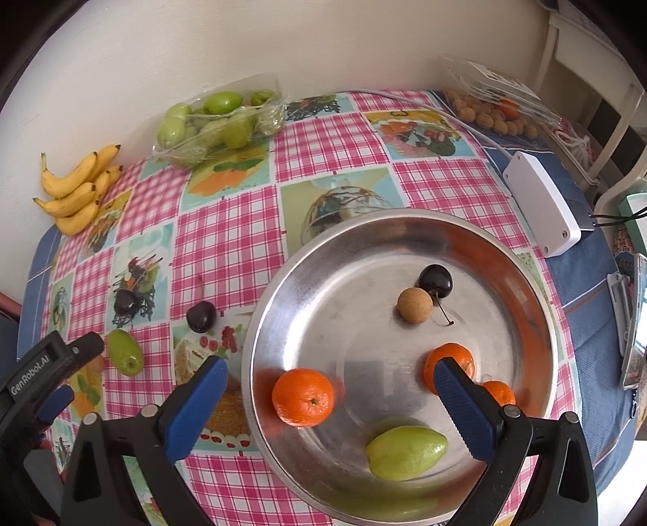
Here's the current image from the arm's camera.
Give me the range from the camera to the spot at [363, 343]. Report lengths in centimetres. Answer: 18.1
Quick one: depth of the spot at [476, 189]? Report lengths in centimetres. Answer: 22.0
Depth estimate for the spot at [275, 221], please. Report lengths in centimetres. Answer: 22.7
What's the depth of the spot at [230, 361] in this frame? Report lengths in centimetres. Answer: 18.5
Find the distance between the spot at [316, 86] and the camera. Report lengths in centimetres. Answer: 29.9
